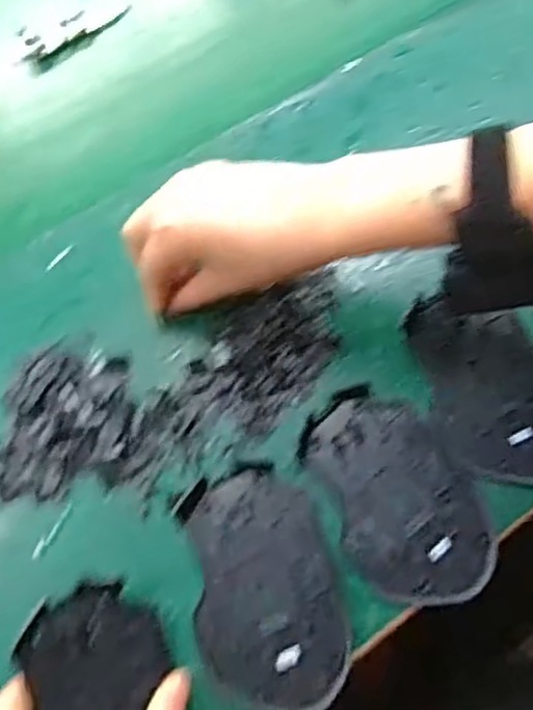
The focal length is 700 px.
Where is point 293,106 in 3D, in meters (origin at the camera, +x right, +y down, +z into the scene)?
(0.019, -0.177, 0.474)

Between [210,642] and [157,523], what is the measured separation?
62 millimetres

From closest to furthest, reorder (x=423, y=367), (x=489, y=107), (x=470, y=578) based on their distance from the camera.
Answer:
1. (x=470, y=578)
2. (x=423, y=367)
3. (x=489, y=107)

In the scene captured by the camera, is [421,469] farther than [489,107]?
No

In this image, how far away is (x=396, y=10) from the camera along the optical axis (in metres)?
0.499

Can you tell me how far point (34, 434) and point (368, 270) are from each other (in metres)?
0.216

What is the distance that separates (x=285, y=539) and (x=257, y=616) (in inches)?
1.50

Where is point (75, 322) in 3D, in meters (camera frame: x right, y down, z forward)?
(-0.115, -0.022, 0.427)

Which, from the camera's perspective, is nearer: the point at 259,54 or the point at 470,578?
the point at 470,578

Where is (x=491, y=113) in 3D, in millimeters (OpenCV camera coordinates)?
(160, -171, 468)

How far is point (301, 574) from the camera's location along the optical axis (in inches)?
15.16

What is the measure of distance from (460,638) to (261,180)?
33.9cm

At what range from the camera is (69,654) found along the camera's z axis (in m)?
0.353

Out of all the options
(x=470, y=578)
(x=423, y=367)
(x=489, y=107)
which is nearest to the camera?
(x=470, y=578)

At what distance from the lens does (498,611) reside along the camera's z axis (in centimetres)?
50.7

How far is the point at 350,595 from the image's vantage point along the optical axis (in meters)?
0.383

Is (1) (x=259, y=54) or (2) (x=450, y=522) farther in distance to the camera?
(1) (x=259, y=54)

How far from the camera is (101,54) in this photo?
0.505m

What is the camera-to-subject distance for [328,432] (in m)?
0.407

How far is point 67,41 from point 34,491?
0.331 meters

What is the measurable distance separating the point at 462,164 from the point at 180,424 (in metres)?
0.211

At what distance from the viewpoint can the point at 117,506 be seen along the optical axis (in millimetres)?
400

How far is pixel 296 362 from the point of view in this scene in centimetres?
41.6
